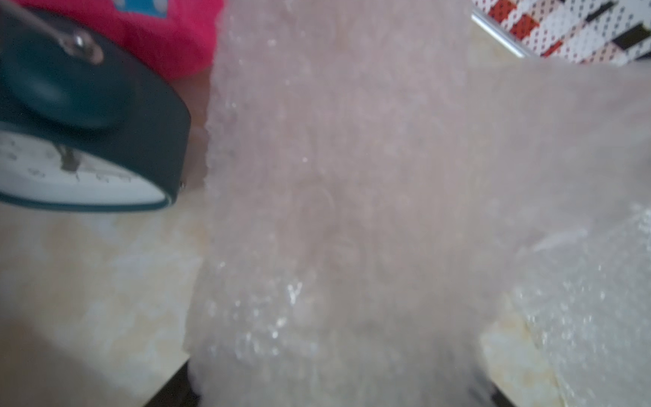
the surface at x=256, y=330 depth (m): 0.064
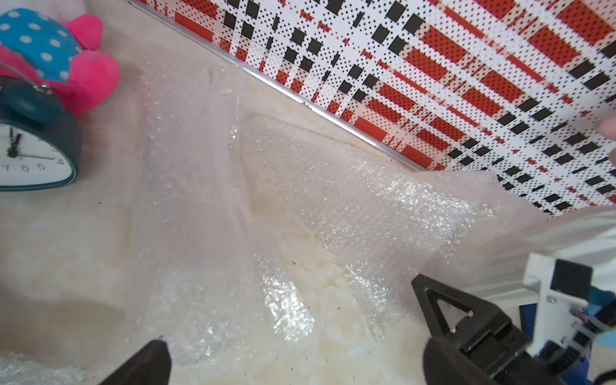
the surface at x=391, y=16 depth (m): 0.396
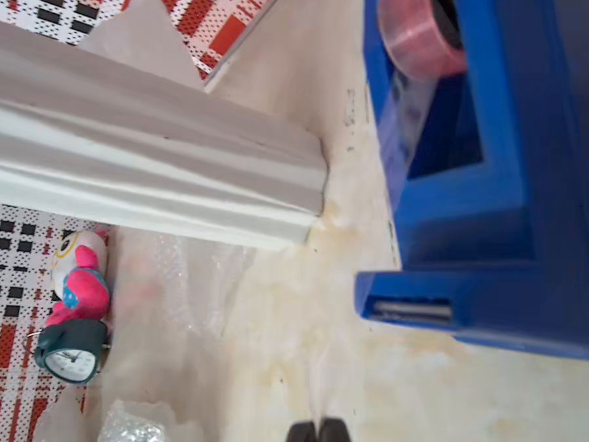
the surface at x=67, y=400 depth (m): 0.726
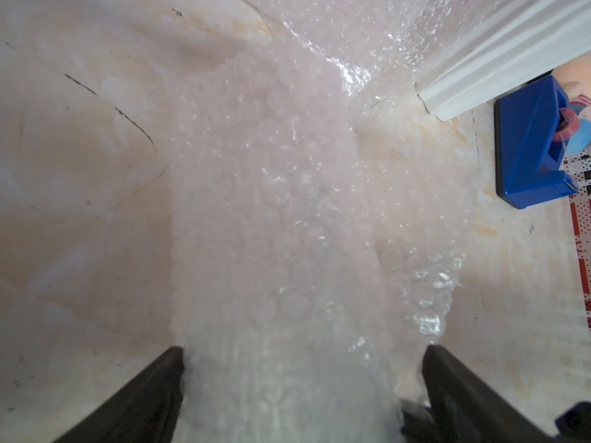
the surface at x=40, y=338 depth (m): 0.110
